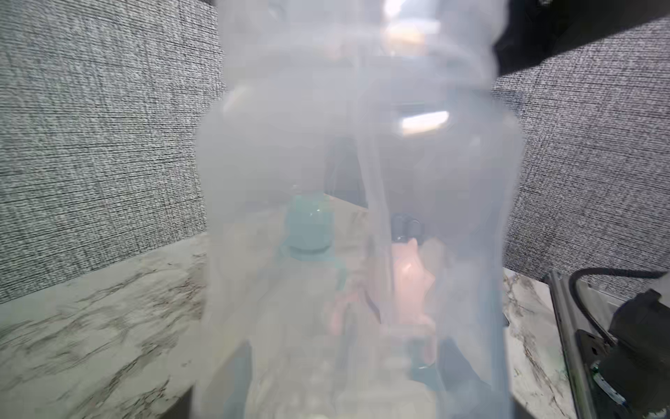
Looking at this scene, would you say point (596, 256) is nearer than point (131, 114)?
No

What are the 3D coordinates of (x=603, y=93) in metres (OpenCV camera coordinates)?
(0.514, -0.223, 0.461)

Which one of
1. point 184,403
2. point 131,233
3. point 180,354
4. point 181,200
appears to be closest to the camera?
point 184,403

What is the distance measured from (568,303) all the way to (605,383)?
0.625 ft

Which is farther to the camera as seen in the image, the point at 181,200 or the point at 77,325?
the point at 181,200

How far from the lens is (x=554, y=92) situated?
49.7 centimetres

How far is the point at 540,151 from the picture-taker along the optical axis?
0.534 metres

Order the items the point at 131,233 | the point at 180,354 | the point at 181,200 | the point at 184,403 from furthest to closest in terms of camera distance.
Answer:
1. the point at 181,200
2. the point at 131,233
3. the point at 180,354
4. the point at 184,403

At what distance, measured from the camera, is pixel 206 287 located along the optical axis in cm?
38.4

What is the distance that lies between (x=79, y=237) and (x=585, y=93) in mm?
979

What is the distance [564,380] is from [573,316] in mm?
159

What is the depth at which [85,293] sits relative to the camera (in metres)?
0.343

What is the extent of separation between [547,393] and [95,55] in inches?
31.72

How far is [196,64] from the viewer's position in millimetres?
475

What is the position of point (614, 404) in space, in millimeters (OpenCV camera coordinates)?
(352, 232, 301)

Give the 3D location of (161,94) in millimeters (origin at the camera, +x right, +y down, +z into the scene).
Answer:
(-347, -213, 447)

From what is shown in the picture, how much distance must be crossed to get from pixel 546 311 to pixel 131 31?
2.872 feet

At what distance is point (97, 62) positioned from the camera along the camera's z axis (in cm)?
37.2

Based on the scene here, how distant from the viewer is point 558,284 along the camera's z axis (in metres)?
0.515

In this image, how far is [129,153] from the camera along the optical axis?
43.3 cm

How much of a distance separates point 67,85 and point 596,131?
95.3 centimetres

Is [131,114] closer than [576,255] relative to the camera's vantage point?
Yes

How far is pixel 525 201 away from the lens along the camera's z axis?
1.854ft
